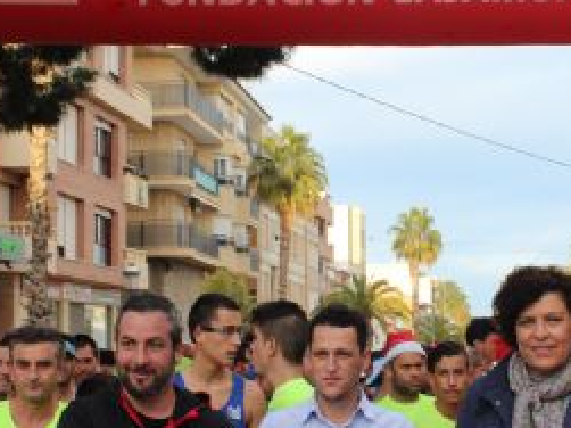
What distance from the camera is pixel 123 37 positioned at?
644 centimetres

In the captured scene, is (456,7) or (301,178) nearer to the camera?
(456,7)

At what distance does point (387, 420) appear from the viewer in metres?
4.32

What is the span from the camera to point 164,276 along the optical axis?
50.6m

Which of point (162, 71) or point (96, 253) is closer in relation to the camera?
point (96, 253)

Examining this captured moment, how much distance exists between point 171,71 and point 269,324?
44.1 meters

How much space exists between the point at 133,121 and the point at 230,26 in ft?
124

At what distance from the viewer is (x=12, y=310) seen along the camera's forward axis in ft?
111

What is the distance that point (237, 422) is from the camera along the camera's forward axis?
20.8ft

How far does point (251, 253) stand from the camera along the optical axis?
215 feet

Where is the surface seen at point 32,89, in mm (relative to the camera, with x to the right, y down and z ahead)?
(-2566, -1262, 13394)

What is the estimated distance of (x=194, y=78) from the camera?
52828 millimetres

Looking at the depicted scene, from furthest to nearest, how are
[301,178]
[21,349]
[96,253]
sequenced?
[301,178] > [96,253] > [21,349]

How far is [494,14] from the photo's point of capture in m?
6.13

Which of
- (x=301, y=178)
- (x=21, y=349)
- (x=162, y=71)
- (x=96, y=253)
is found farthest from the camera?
(x=301, y=178)

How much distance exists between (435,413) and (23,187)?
28705 mm

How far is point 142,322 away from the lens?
4.06 m

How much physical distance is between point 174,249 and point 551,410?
44973 mm

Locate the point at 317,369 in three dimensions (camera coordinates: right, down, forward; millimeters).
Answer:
(108, 527, 4300)

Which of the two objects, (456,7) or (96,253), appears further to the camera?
(96,253)

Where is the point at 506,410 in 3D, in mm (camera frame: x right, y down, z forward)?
(739, 660, 4210)

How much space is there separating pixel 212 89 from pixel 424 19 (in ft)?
165

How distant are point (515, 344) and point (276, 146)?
189ft
